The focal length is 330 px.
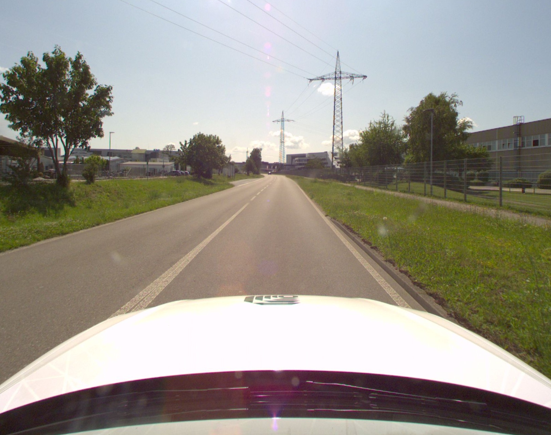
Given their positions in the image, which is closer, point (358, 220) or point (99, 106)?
point (358, 220)

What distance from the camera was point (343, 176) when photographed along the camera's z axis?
4525 cm

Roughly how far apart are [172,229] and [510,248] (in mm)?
7621

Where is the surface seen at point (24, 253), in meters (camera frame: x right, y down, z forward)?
(-4.93, 0.68, 6.50)

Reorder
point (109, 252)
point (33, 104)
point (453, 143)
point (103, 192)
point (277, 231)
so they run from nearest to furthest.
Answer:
point (109, 252), point (277, 231), point (33, 104), point (103, 192), point (453, 143)

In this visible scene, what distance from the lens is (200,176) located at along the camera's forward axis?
40.4 meters

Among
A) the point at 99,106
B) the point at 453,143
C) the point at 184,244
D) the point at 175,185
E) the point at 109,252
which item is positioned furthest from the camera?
the point at 453,143

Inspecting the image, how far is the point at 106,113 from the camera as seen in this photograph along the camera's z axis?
52.3 feet

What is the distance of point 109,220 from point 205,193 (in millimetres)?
12332

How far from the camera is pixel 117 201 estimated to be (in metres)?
17.0

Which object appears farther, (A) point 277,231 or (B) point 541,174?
(B) point 541,174

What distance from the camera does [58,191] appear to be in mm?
14020

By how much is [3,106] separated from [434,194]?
21546 mm

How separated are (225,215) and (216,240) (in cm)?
455

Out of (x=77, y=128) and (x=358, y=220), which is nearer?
(x=358, y=220)

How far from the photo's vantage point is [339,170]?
47.9 meters

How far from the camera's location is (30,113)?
45.0 feet

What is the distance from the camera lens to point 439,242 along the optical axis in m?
6.30

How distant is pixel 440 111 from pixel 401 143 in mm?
7763

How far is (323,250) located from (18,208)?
35.2 feet

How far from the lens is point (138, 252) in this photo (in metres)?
6.58

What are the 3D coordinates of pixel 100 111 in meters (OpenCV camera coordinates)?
(-8.80, -5.25, 15.82)

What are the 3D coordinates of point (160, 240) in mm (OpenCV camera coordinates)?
(-2648, 486, 7652)
